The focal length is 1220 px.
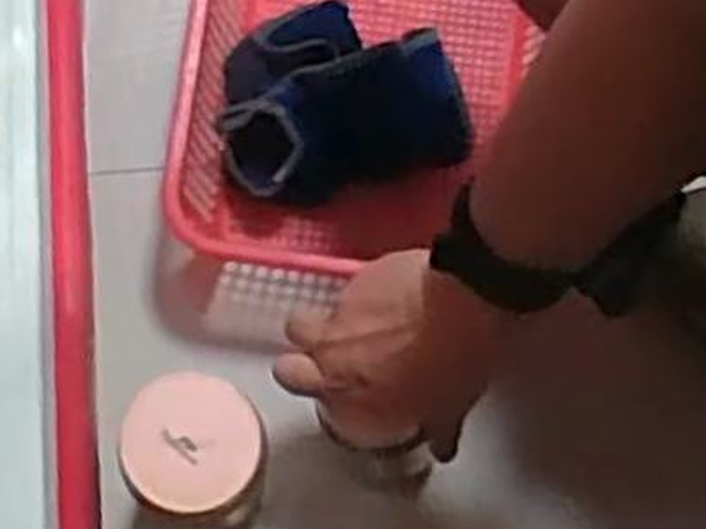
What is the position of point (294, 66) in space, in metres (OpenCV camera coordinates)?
(-0.040, -0.133, 0.821)

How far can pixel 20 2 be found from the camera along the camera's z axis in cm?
73.6

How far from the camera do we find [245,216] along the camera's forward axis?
0.844m

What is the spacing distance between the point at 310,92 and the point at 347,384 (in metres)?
0.237

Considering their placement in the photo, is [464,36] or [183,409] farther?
[464,36]

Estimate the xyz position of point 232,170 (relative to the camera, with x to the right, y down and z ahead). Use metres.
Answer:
(-0.083, -0.065, 0.837)

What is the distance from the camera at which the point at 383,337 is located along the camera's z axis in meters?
0.642

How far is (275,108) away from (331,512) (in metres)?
0.274

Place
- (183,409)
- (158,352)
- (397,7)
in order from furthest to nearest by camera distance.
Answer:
(397,7) > (158,352) > (183,409)

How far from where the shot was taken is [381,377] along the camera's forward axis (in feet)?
2.144

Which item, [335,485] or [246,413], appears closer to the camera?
[246,413]

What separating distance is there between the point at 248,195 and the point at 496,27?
0.733 feet

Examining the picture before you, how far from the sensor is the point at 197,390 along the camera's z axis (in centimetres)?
60.1

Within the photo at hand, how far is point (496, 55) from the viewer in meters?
0.900

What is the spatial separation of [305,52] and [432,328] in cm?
27.0

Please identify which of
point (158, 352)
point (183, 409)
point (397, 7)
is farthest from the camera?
point (397, 7)

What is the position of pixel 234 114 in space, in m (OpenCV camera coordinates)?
(-0.081, -0.103, 0.830)

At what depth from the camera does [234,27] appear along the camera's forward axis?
2.941 feet

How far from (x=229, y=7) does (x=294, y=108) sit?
0.414 feet

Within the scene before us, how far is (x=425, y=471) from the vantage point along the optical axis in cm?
78.8

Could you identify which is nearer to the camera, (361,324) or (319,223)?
(361,324)

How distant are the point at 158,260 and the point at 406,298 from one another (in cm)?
25.9

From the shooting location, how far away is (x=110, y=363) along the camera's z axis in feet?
2.680
